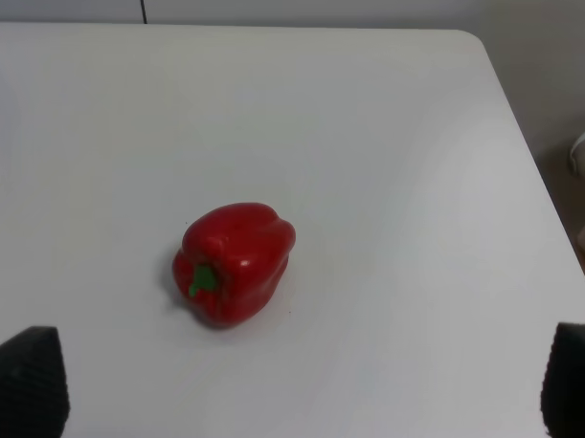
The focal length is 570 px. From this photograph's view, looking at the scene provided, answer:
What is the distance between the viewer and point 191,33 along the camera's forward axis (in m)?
0.652

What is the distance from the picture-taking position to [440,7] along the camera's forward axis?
0.680 meters

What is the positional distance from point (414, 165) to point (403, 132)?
4.7 cm

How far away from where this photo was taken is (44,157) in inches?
20.13

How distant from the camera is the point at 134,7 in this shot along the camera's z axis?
0.637 metres

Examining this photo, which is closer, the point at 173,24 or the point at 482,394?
the point at 482,394

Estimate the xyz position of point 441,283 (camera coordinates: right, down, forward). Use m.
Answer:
(0.117, 0.051, 0.453)

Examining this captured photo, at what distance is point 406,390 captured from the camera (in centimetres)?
39.3

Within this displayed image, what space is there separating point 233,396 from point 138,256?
137 millimetres

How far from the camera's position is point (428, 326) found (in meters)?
0.428

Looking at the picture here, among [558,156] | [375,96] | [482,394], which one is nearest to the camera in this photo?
[482,394]

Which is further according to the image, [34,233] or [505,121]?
[505,121]

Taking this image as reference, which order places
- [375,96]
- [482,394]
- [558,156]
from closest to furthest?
[482,394] < [375,96] < [558,156]

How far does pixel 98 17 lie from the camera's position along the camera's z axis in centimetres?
64.2

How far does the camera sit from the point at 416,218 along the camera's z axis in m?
0.496

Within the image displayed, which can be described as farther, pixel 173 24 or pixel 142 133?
pixel 173 24

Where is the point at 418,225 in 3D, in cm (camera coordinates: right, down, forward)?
(10.8, 0.5, 49.2)

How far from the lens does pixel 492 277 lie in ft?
1.511

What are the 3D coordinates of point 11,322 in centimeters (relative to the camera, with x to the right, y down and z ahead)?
(-19.6, 7.2, 40.5)

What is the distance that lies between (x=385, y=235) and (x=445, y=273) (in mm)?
58

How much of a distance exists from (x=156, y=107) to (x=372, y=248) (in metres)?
0.256

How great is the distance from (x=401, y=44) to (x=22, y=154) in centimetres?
41.9

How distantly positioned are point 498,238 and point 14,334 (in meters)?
0.379
